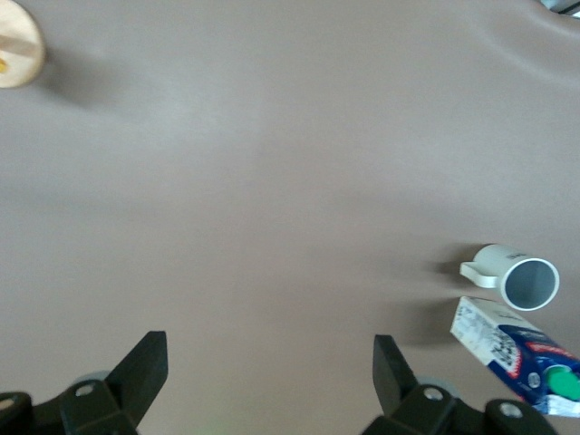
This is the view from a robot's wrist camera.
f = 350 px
**Distance of the milk near (521, 348) from the lens? Reply in plain English.**
45.5 centimeters.

**What's the camera's distance to the point at (263, 80)? Reply in plain English.**
54.8 centimeters from the camera.

**In terms of depth, which comes first from the camera: the cup near (521, 275) or the point at (177, 406)? Reply in plain English.**
That's the cup near (521, 275).

**please estimate depth for the point at (174, 176)
Reply in plain English.**
The camera is 57.6 centimeters from the point at (174, 176).

**I want to know how far the milk near (521, 348) is from the cup near (521, 275). Reply in plain English.**
I'd say 15.5 centimeters.

